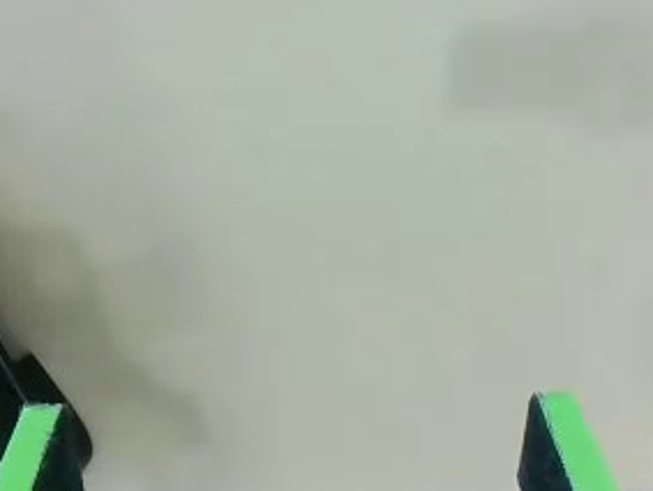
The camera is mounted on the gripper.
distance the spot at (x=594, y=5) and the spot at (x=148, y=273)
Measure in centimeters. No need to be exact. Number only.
23

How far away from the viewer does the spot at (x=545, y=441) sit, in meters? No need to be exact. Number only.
0.12

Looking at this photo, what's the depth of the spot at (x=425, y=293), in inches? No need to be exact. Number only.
14

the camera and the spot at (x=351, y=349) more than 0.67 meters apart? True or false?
false

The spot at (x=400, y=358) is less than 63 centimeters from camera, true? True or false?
true

